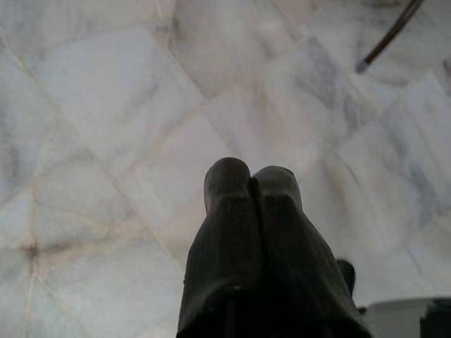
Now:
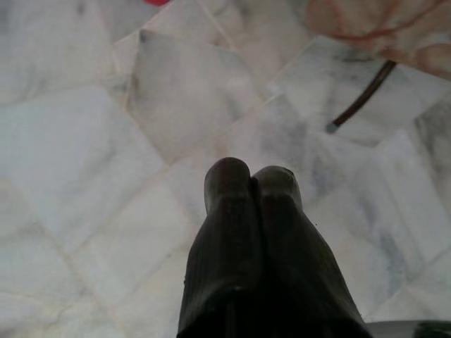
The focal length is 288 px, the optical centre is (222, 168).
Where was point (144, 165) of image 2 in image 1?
[185, 99]
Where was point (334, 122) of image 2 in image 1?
[362, 61]
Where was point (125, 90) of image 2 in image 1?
[166, 31]
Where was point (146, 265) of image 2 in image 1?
[187, 190]
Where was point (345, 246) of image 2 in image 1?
[377, 178]
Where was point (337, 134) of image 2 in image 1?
[367, 74]
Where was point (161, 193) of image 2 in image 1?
[201, 125]
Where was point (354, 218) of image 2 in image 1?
[385, 153]
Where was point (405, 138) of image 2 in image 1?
[434, 81]
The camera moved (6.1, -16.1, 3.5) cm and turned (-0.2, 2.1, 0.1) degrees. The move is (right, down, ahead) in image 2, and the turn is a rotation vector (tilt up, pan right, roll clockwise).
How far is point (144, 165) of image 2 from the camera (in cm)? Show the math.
Same point in image 1: (185, 99)
Lens distortion: small
With the camera's turn undone = (185, 99) rotated by (0.2, -2.1, -0.1) degrees = (174, 98)
Disparity in y = 98 - 165 = -67 px
Pixels from centre = 98 - 168 = -70 px
Depth = (focal length * move down - pixels from centre * move ahead) / disparity = (288 * (-16.1) - (-70) * 3.5) / (-67) = (-4636.8 - (-245)) / (-67) = -4391.8 / (-67) = 65.5 cm
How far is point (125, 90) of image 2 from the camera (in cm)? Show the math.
Same point in image 1: (166, 31)
Lens distortion: small
With the camera's turn undone = (166, 31) rotated by (0.2, -2.1, -0.1) degrees = (155, 29)
Disparity in y = 29 - 90 = -61 px
Pixels from centre = 29 - 168 = -139 px
Depth = (focal length * move down - pixels from centre * move ahead) / disparity = (288 * (-16.1) - (-139) * 3.5) / (-61) = (-4636.8 - (-486.5)) / (-61) = -4150.3 / (-61) = 68.0 cm
